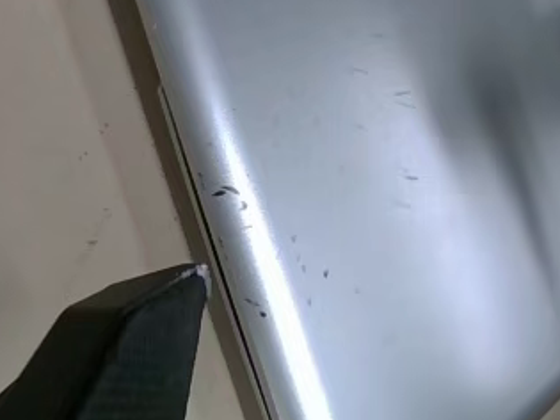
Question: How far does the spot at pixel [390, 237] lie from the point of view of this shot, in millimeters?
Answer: The spot at pixel [390, 237] sits about 196 mm away.

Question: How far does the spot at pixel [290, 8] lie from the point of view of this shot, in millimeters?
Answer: The spot at pixel [290, 8] sits about 183 mm away.

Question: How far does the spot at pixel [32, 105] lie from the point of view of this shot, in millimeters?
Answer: The spot at pixel [32, 105] sits about 142 mm away.

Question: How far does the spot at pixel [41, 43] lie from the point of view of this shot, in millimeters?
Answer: The spot at pixel [41, 43] sits about 146 mm away.

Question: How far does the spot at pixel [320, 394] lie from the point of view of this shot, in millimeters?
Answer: The spot at pixel [320, 394] sits about 170 mm away.

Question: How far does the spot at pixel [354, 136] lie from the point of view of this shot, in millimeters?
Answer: The spot at pixel [354, 136] sits about 193 mm away.

